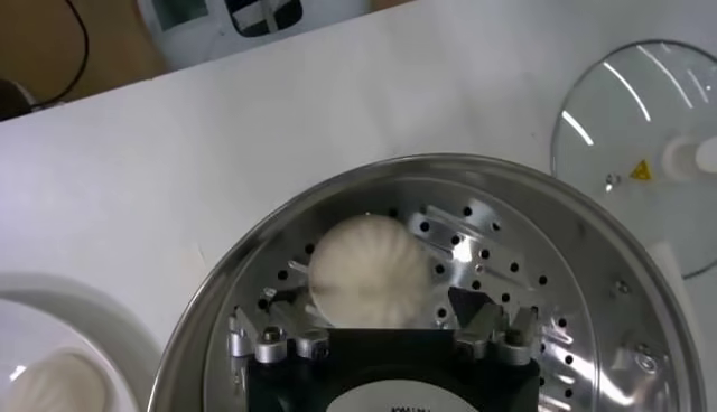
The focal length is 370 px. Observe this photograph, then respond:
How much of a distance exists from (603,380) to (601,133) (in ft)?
0.98

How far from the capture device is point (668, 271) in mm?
228

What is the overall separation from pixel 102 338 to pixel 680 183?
0.68 metres

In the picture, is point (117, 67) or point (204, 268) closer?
point (204, 268)

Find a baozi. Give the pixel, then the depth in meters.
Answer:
(369, 272), 0.208 meters

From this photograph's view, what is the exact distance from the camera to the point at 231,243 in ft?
1.26

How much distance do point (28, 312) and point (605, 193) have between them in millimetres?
620

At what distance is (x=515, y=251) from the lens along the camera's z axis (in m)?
0.27

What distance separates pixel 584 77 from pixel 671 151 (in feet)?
0.43

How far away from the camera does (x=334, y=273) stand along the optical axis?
21.3 cm

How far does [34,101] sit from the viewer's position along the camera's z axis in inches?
41.40

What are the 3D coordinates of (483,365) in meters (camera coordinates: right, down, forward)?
(0.046, 0.061, 0.140)

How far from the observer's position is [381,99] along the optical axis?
41.0 cm

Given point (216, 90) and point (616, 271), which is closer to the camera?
point (616, 271)

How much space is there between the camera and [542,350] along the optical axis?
0.27 meters

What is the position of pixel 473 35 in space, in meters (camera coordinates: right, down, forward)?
(0.129, -0.200, 0.424)

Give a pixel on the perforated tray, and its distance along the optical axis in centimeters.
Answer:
[527,291], 27.0 centimeters

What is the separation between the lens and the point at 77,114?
0.37 m

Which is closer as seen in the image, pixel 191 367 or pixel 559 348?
pixel 191 367
